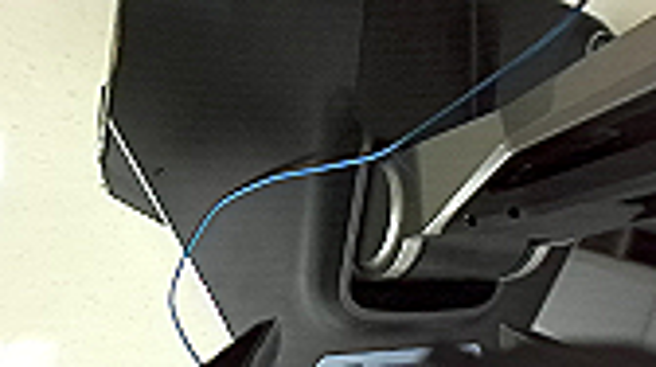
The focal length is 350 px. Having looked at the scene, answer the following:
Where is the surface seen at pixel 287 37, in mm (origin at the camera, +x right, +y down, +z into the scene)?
(-40, -143, 345)

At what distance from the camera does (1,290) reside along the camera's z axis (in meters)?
0.56

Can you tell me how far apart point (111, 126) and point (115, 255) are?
39.1 centimetres

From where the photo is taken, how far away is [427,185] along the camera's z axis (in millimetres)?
277

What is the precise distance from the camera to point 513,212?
0.756ft

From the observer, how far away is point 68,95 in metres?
0.55

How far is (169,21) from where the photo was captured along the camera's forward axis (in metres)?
0.31

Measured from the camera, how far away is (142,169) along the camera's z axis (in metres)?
0.31

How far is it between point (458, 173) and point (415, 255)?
0.08 m

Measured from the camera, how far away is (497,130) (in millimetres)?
232

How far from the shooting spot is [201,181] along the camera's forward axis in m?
0.32

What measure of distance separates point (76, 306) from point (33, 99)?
34.1 cm

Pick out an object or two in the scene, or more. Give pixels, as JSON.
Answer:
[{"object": "thin blue cable", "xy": [294, 177]}]

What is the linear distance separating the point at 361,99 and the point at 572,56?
326 mm

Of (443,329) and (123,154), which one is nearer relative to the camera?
(123,154)

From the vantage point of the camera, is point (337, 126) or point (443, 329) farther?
point (443, 329)

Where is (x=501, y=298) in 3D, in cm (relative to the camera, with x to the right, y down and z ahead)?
(22.1, 14.7, 45.1)

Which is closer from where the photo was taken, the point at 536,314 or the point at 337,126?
the point at 337,126
